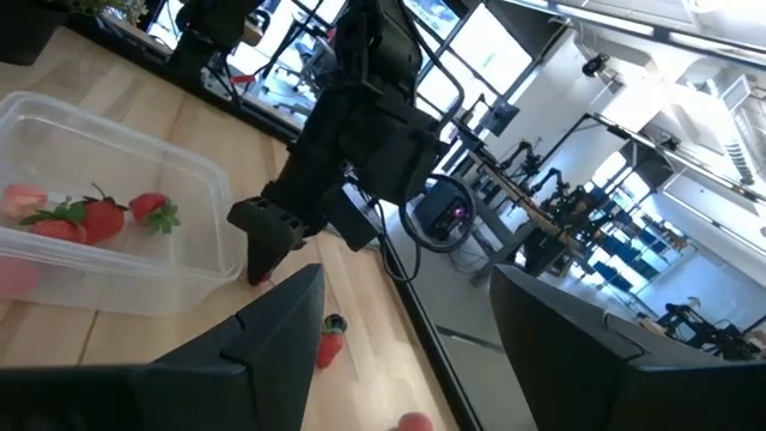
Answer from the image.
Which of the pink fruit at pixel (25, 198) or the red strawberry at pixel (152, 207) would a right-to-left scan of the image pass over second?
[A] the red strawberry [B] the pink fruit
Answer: [B] the pink fruit
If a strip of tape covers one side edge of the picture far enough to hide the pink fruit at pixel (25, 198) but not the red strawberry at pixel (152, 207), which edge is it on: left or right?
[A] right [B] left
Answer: [B] left
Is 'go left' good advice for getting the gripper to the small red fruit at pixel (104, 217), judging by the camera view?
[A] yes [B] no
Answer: [A] yes
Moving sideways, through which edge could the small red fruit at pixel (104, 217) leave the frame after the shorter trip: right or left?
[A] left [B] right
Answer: [A] left
